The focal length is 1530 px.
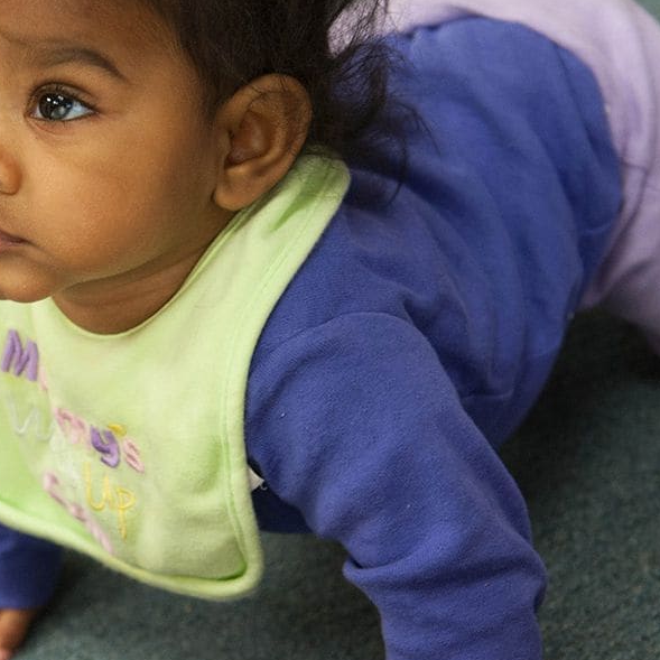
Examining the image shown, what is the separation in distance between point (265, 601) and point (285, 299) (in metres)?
0.33

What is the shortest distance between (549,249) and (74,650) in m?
0.41

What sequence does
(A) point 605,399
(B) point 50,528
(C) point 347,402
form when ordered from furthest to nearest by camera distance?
1. (A) point 605,399
2. (B) point 50,528
3. (C) point 347,402

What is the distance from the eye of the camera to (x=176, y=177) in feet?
2.33

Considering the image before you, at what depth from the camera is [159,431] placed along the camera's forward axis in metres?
0.79

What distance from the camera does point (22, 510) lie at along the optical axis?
3.06 ft

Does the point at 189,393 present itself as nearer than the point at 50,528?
Yes

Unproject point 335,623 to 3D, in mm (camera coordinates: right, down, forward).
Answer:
(4, 186, 987)

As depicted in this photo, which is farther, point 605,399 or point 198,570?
point 605,399

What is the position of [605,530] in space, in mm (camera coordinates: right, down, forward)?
(180, 131, 1009)

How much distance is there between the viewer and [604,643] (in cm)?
94

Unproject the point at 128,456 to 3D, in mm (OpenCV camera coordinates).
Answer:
(-108, 67, 825)

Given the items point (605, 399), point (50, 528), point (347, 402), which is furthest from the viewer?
point (605, 399)

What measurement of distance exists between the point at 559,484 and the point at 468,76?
0.29 metres

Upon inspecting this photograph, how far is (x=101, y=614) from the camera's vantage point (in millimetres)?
1035

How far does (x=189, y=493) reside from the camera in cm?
80

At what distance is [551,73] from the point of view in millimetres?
943

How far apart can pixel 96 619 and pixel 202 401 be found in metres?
0.32

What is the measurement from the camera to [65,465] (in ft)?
2.88

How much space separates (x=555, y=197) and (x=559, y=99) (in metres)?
0.07

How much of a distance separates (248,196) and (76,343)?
0.14 metres

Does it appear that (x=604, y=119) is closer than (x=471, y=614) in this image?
No

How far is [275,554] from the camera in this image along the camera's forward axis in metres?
1.04
